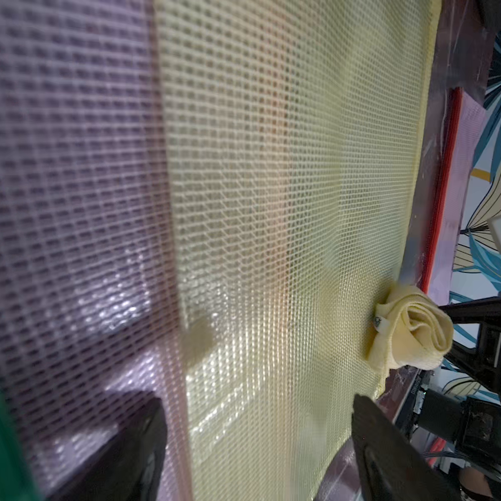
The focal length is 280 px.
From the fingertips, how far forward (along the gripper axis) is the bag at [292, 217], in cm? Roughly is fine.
6 cm
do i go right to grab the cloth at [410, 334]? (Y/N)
Y
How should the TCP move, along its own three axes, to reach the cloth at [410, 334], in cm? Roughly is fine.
13 cm to the right, 8 cm down and 11 cm forward
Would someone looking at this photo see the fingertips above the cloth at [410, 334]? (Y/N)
N
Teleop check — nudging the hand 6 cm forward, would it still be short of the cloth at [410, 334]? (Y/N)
Y
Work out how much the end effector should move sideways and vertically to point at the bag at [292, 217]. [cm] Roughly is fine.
2 cm to the right and 4 cm up
